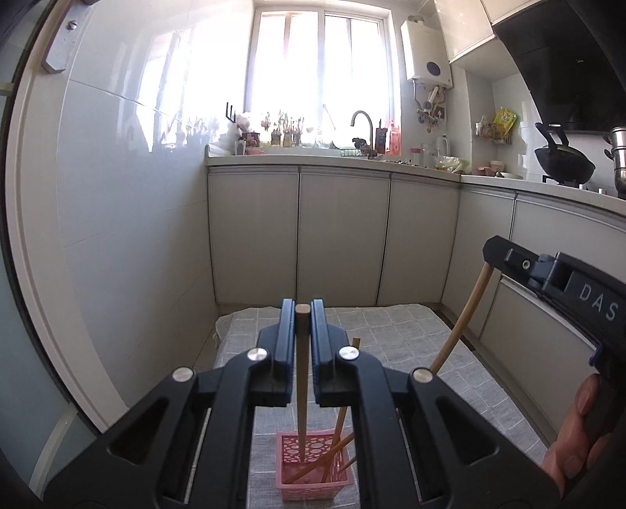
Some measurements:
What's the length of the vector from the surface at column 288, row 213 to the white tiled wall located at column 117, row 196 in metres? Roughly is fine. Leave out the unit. 0.67
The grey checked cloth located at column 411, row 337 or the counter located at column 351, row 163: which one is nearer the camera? grey checked cloth
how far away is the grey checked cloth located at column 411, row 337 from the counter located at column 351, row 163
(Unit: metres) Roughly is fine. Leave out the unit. 0.67
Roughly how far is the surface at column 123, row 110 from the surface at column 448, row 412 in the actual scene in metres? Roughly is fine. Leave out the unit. 0.55
